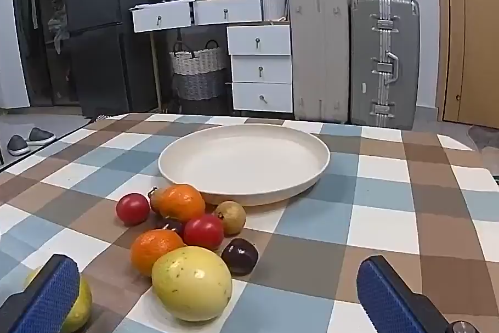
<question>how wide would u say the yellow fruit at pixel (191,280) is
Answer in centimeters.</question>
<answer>~4.5 centimeters</answer>
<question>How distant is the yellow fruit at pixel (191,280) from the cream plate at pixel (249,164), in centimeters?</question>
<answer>~24.4 centimeters</answer>
